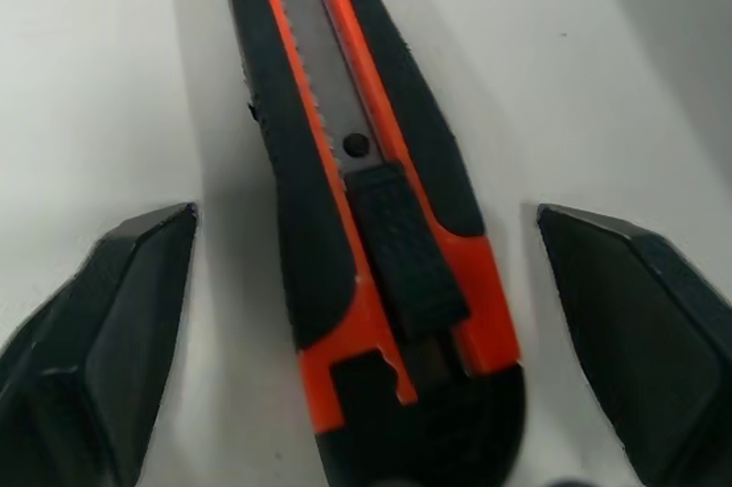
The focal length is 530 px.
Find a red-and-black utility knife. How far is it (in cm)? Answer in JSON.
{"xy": [399, 316], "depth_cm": 8.2}
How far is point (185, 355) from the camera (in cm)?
9.3
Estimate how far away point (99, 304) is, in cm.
6.6
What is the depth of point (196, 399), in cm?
8.9
